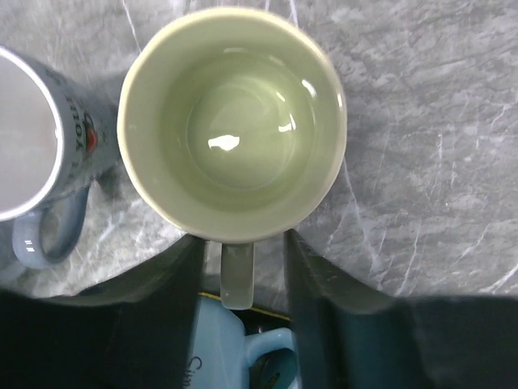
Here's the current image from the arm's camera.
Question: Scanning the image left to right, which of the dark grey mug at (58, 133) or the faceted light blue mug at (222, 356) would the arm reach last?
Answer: the faceted light blue mug

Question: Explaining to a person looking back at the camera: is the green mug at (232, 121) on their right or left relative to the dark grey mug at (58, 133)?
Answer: left

